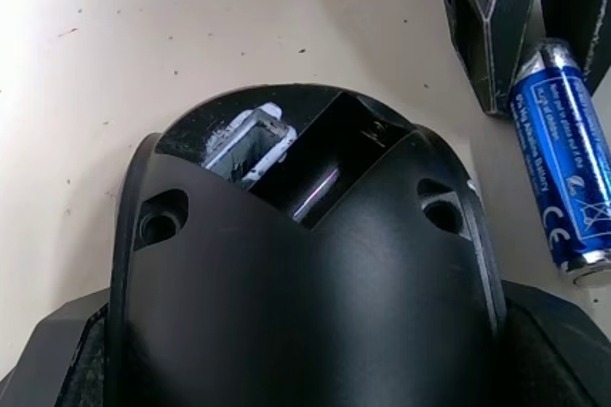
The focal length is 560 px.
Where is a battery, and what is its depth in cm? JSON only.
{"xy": [586, 212], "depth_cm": 9.8}
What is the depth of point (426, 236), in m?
0.08
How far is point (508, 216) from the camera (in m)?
0.11
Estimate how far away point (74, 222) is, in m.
0.11
